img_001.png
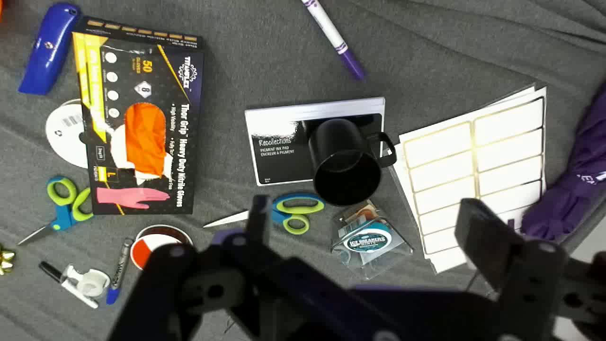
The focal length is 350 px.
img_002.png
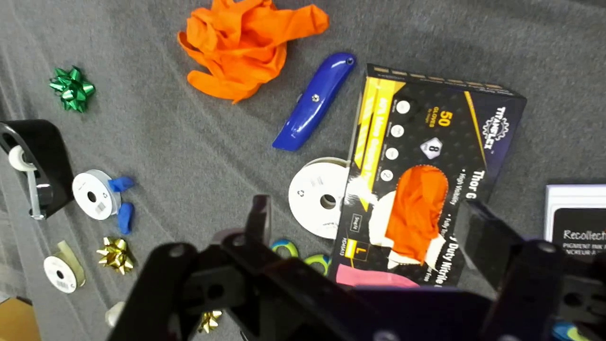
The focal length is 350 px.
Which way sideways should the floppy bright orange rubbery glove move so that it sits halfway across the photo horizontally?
Left
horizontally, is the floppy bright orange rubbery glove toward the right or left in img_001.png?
Left
